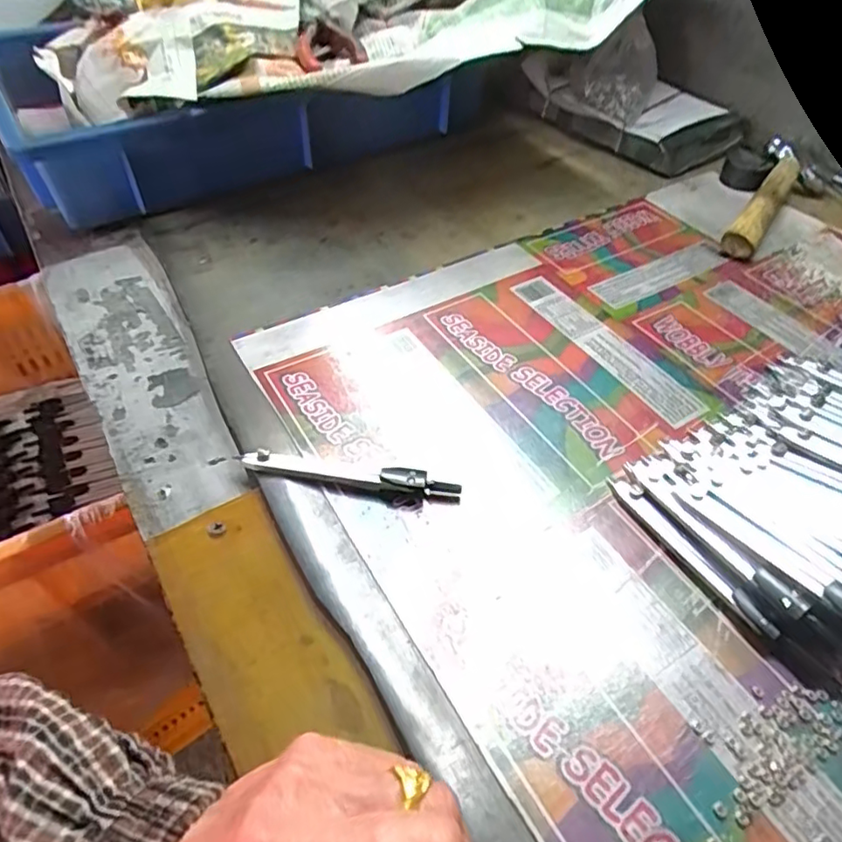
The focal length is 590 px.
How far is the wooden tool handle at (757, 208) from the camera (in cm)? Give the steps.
Edges: (791, 156), (730, 258)
Real size ≈ 9.4 cm
Size in pixels = √((791 - 730)² + (258 - 156)²) = 119 px
Distance = focal length × real size / size in pixels = 590 × 9.4 / 119 = 46.6 cm
